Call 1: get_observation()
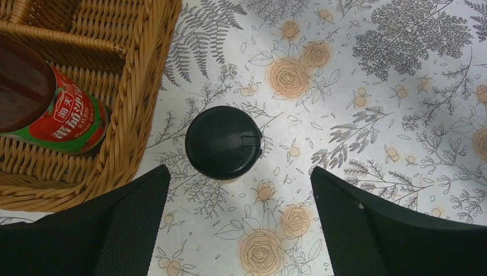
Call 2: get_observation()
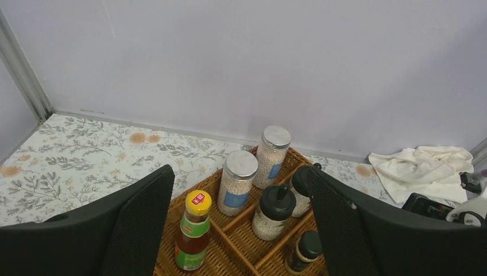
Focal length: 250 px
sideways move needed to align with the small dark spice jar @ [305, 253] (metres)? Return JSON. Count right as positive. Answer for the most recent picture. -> {"right_m": 0.099}
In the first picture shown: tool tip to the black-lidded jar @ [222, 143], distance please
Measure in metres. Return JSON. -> {"estimate_m": 0.028}
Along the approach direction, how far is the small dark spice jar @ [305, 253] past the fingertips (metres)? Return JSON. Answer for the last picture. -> {"estimate_m": 0.033}
